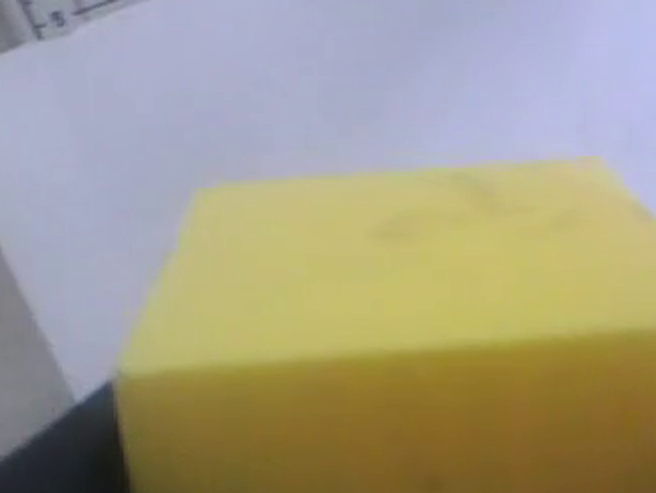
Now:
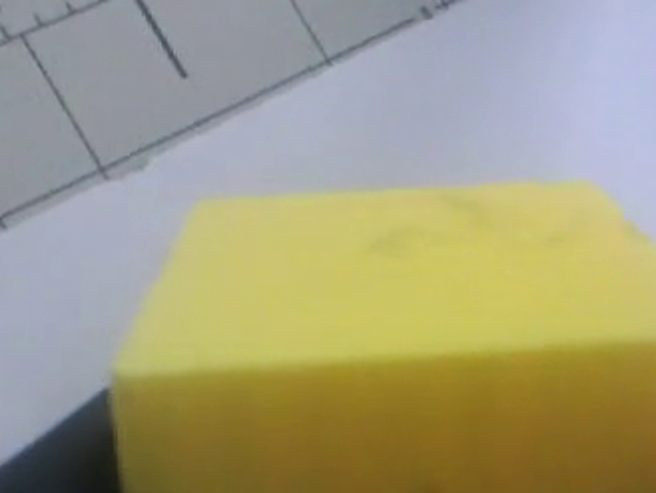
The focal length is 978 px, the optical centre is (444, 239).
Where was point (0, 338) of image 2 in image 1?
[79, 115]
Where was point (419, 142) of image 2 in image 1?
out of view
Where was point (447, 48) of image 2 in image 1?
out of view
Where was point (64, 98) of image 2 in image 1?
out of view
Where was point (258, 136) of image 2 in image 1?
out of view
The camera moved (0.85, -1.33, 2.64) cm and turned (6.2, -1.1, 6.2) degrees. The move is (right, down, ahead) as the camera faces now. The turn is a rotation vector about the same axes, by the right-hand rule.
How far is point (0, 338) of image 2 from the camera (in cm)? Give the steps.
Same point in image 1: (79, 115)
Lens distortion: small
Corrected for the turn = (79, 115) rotated by (-6.2, 1.1, -6.2) degrees = (97, 260)
Parallax in x = 97 - 0 = 97 px
Pixels from centre = 97 - 444 = -347 px
Depth = (focal length * move right - pixels from centre * move ahead) / parallax = (978 * 0.85 - (-347) * 2.64) / 97 = (831.3 - (-916.08)) / 97 = 1747.38 / 97 = 18.0 cm
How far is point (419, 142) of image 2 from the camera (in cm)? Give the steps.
Same point in image 1: out of view, so can't triangulate
Depth by eye ≈ 21.0 cm
